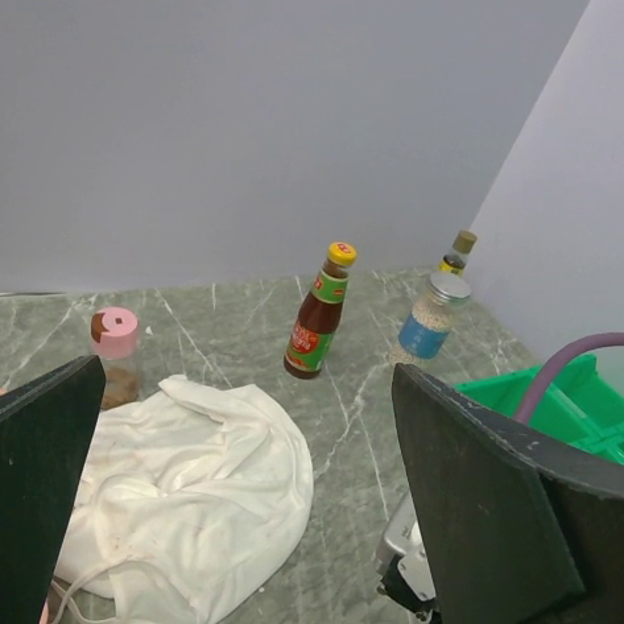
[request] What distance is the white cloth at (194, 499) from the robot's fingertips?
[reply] The white cloth at (194, 499) is located 37.7cm from the end effector's fingertips.
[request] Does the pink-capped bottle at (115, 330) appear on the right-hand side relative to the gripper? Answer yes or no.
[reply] no
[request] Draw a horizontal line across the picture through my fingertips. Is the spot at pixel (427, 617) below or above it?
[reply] In the picture, the spot at pixel (427, 617) is below the fingertips.
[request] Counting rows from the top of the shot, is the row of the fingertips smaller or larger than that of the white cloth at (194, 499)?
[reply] The row number is smaller for the fingertips.
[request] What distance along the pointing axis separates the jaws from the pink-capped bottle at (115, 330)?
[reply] Moving straight along its axis, the tool tip reaches the level of the pink-capped bottle at (115, 330) after 23.9cm.
